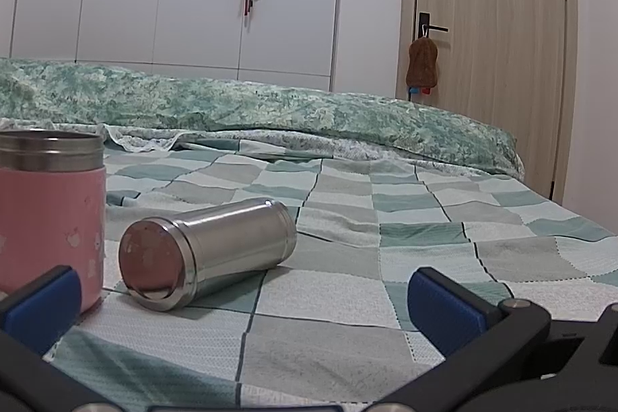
**Question:** Suppose the lens faces north horizontally: is the pink cup @ (44, 215) more to the west or east of the image centre?
**Answer:** West.

**Question:** Suppose a gust pushed the steel cup @ (205, 252) leftward in the camera's view. Would that bring it nearer to the pink cup @ (44, 215) side to side?
**Answer:** Yes.

